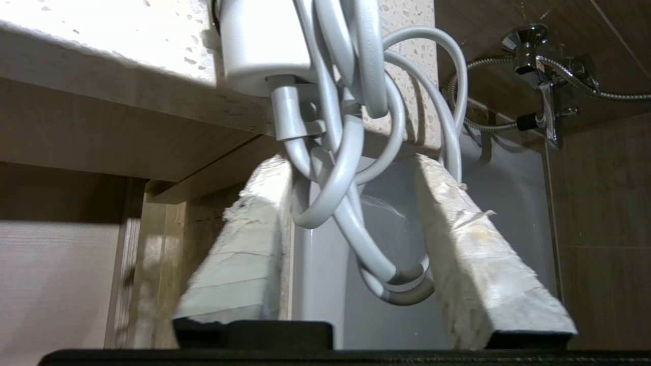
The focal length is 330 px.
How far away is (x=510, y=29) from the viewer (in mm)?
495

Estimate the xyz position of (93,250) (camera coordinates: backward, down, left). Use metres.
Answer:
(-0.576, 0.121, 0.416)

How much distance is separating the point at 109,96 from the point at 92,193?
0.578m

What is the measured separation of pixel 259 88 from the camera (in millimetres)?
111

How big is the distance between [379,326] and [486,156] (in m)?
0.424

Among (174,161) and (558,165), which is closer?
(174,161)

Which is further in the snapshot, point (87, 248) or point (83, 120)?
point (87, 248)

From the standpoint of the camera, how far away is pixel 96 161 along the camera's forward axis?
1.039 ft

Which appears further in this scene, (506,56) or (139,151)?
(506,56)

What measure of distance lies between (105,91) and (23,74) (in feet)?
0.074

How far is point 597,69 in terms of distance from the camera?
0.585m

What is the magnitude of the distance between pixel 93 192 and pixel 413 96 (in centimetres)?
62.6

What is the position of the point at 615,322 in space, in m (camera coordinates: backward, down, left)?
(-0.744, 0.319, -0.656)

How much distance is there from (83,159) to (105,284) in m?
0.378

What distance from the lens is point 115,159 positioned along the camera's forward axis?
11.80 inches

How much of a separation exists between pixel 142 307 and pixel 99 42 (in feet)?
1.806

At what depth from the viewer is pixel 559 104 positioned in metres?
0.528

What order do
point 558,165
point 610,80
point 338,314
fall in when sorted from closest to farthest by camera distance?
point 338,314
point 610,80
point 558,165

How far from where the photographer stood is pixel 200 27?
4.48 inches

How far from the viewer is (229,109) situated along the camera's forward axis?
135 millimetres

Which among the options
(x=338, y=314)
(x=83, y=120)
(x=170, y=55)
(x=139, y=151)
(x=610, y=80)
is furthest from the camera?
(x=610, y=80)

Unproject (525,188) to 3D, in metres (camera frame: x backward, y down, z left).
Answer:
(-0.760, 0.013, -0.459)

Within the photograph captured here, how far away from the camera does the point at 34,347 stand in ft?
1.691
